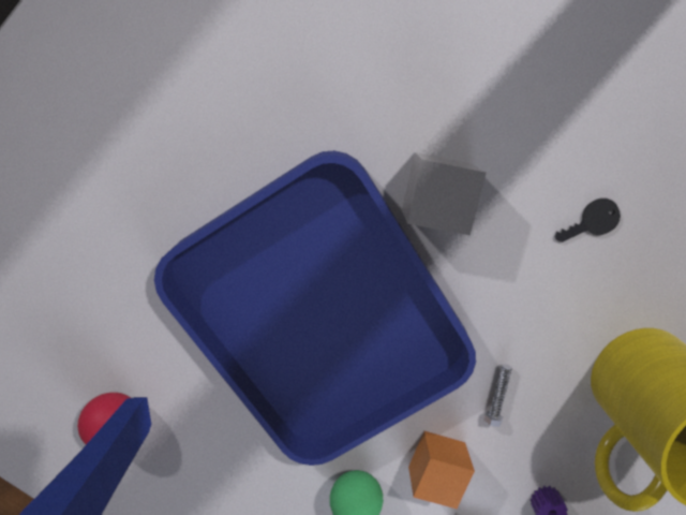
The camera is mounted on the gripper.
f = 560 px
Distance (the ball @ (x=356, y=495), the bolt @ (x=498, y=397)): 12.3 centimetres
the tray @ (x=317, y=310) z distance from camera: 39.3 centimetres
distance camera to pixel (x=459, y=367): 39.4 centimetres
